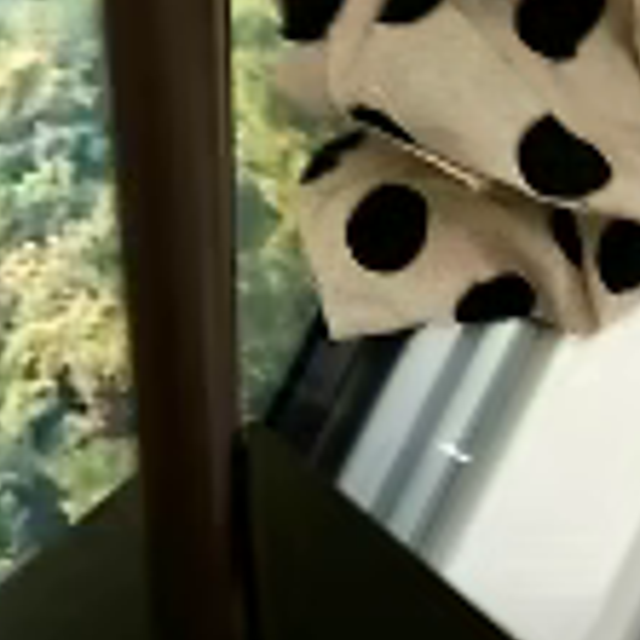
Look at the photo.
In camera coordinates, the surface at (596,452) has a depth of 45.3 cm.
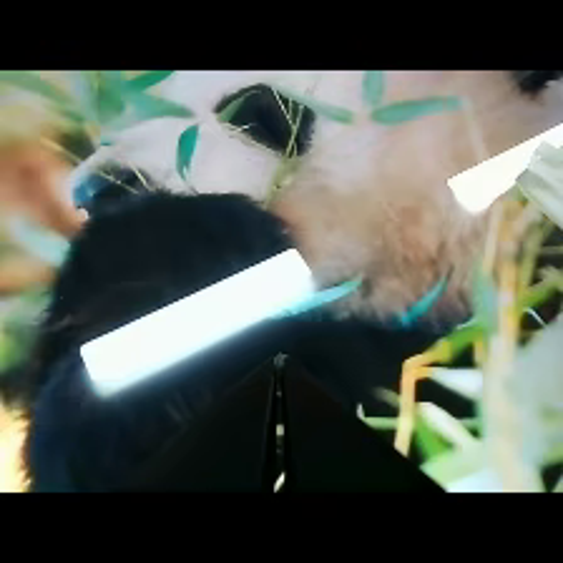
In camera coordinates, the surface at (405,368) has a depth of 52.3 cm.
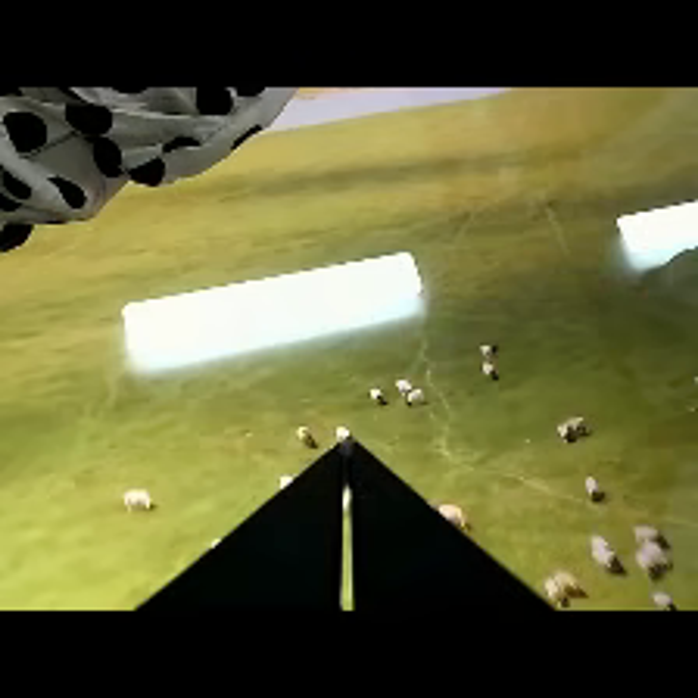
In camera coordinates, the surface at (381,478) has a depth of 15.0 cm.
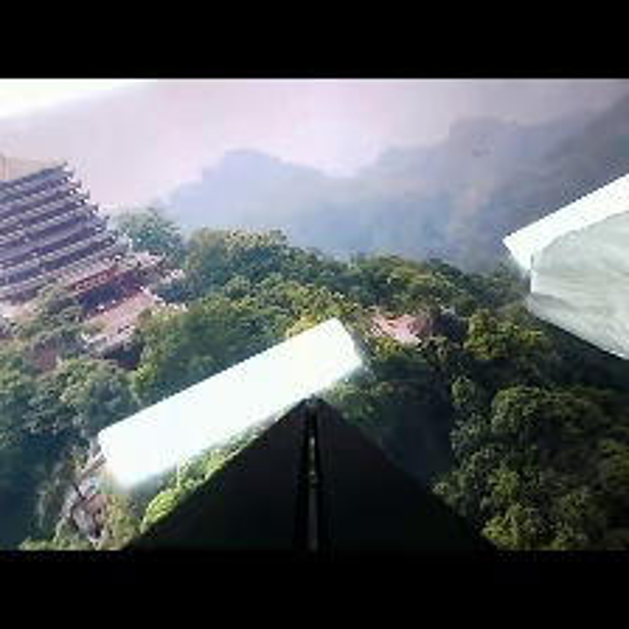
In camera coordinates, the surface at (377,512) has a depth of 11.9 cm.
